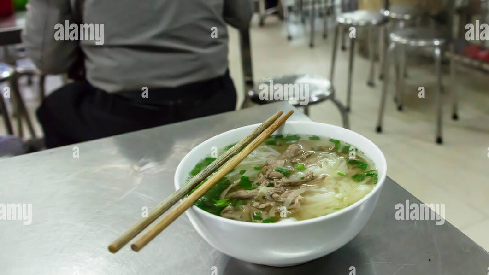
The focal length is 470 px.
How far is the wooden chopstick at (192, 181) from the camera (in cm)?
67.3
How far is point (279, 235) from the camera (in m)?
0.73
